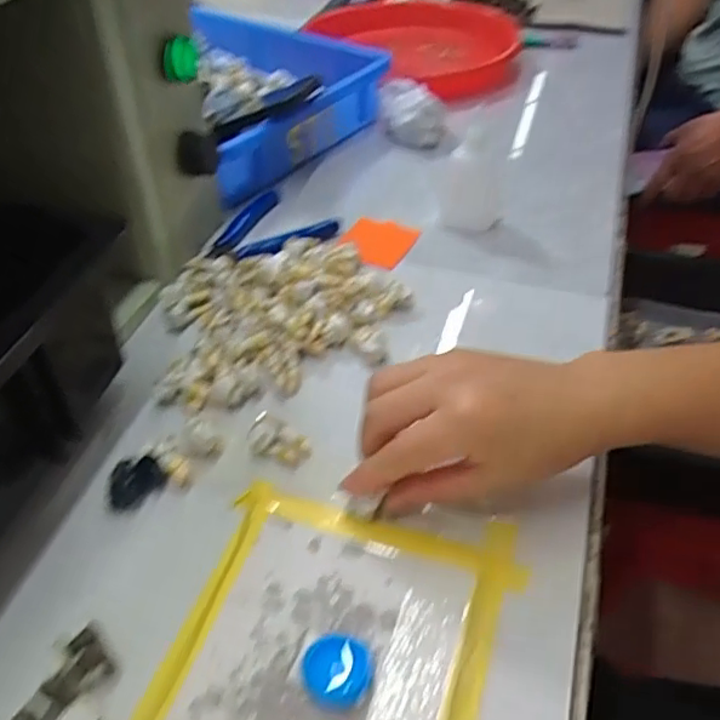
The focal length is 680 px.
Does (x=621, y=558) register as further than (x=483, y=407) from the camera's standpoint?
Yes

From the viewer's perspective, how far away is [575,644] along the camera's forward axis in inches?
12.01

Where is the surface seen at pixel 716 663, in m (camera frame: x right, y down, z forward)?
(0.590, 0.502, 1.119)

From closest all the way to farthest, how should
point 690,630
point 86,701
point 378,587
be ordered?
point 86,701 → point 378,587 → point 690,630

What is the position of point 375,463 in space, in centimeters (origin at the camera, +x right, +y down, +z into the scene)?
(0.7, 5.0, 32.7)

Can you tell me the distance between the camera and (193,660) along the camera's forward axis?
295 mm

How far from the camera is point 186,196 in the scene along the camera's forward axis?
19.17 inches

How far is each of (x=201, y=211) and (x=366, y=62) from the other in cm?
28.6

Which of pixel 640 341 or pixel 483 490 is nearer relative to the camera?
pixel 483 490

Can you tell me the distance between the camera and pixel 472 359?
0.325 metres

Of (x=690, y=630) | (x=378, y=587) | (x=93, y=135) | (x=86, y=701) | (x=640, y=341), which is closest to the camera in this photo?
(x=86, y=701)

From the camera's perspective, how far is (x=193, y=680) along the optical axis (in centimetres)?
28.8

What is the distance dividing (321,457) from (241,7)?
3.282 feet

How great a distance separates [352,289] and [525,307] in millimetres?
129

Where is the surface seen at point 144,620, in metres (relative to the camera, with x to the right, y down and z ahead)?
(-0.100, 0.121, 0.314)

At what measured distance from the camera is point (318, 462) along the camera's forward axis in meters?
0.375

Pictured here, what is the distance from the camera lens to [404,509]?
34.1 centimetres

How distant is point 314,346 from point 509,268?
17.3 centimetres

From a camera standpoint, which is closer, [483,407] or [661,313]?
[483,407]

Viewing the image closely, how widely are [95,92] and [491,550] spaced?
343mm

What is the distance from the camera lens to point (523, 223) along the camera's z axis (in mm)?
564

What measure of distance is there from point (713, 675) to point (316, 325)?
3.471 feet

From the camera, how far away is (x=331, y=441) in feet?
1.266
